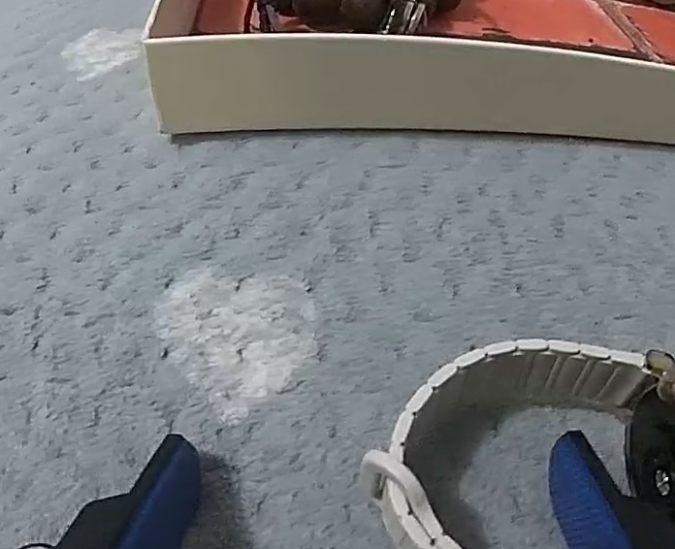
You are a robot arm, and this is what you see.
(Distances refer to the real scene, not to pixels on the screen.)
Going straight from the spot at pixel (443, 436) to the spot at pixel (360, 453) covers 1.8 centimeters.
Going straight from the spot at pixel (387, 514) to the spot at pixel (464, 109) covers 12.6 centimeters.
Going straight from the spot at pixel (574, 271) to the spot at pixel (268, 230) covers 8.4 centimeters.
